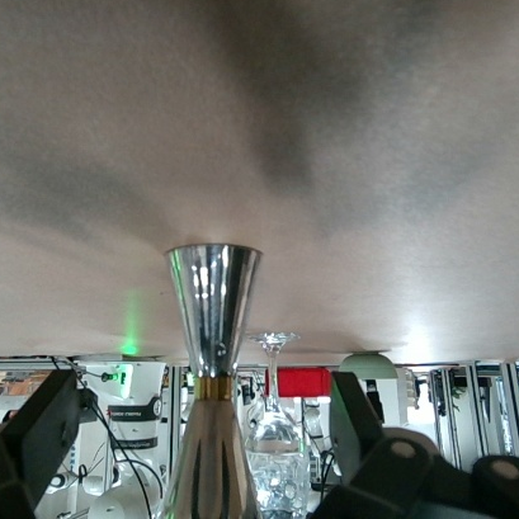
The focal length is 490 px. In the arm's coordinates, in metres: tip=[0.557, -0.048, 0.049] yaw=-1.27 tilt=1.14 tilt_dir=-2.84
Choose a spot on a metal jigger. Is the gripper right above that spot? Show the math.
Metal jigger: at (211, 354)
Going straight down, the gripper lands at: (201, 247)
Error right in the picture ≈ 0.002 m
Error up in the picture ≈ -0.021 m
Picture right, in the arm's axes = (cos(yaw), sin(yaw)) = (cos(-1.27), sin(-1.27)) = (0.296, -0.955)
Picture up, in the arm's axes = (-sin(yaw), cos(yaw)) = (0.955, 0.296)
Move = error right × picture right + error up × picture up = 0.002 × (0.296, -0.955) + (-0.021) × (0.955, 0.296) = (-0.019, -0.008) m
New position = tip + move = (0.557, -0.048) + (-0.019, -0.008) = (0.538, -0.056) m
Length of the move = √((-0.019)² + (-0.008)²) = 0.021 m
Lined up (within 0.02 m)? 0.021 ≥ 0.02, so no
